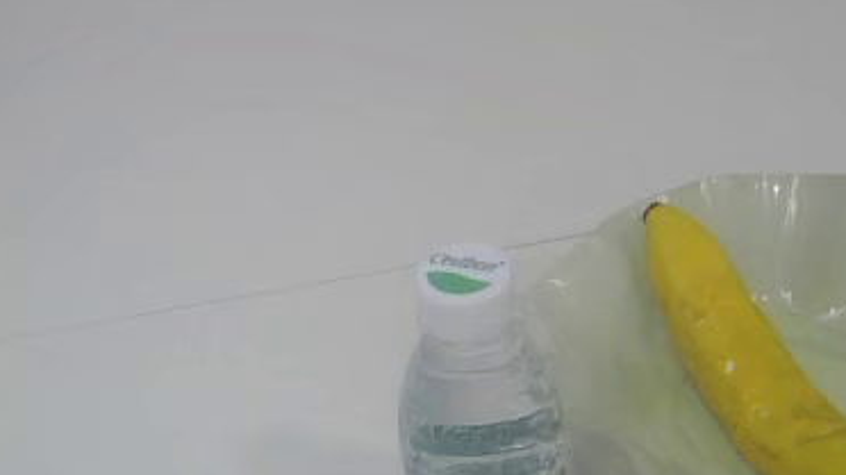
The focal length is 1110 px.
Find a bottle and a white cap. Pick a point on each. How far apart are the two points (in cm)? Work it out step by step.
Bottle: at (483, 437), depth ≈ 37.4 cm
White cap: at (467, 287), depth ≈ 34.0 cm
Offset in the image plane ≈ 4.8 cm
Depth offset = 37.4 − 34.0 = 3.4 cm
Straight-line distance = √(offset in the image plane² + depth offset²) = √(4.8² + 3.4²) = 5.9 cm
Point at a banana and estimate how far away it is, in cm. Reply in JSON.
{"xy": [835, 460], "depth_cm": 42.5}
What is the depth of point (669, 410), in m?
0.517
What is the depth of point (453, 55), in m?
0.752
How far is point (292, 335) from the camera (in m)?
0.596
